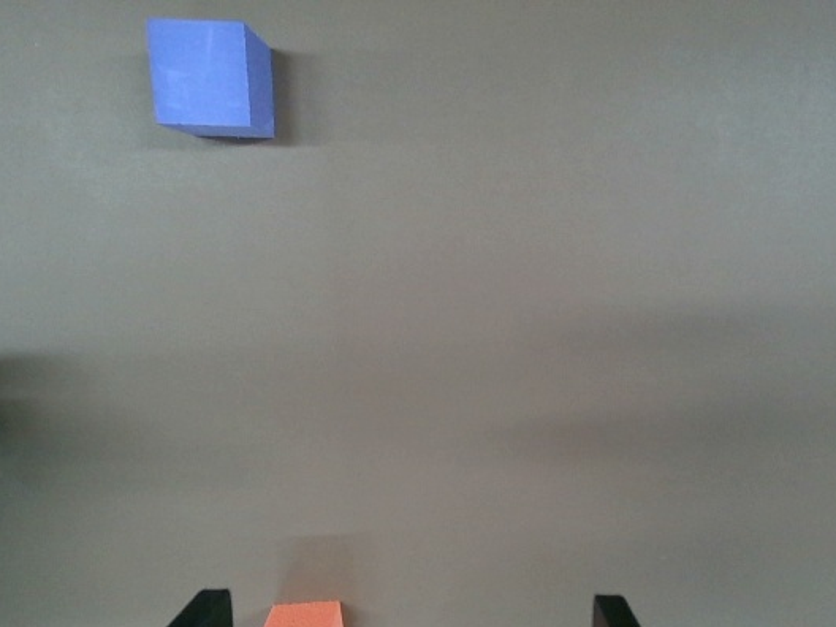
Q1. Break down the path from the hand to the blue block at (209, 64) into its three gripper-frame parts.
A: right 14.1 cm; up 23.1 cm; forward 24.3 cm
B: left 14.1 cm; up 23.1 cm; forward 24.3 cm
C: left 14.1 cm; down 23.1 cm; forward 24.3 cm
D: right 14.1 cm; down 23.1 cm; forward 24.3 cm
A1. B

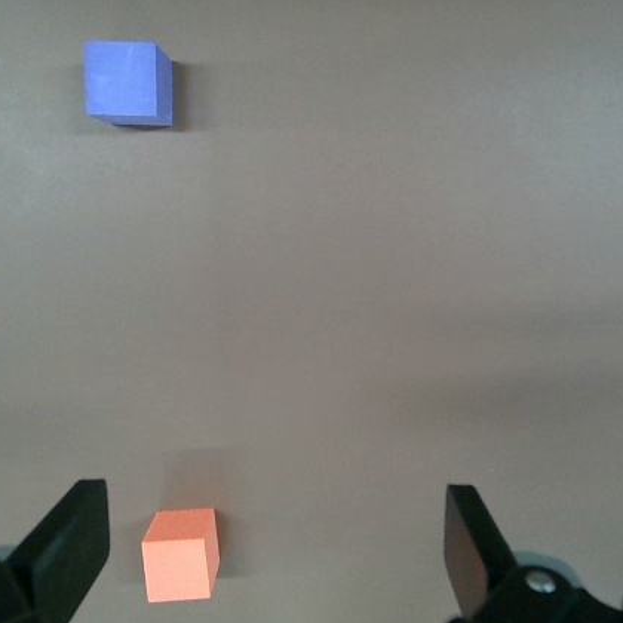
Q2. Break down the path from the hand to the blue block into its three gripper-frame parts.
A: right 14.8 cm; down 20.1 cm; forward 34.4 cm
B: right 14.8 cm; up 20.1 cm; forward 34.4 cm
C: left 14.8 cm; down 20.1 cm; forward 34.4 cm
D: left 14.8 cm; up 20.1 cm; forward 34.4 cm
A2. D

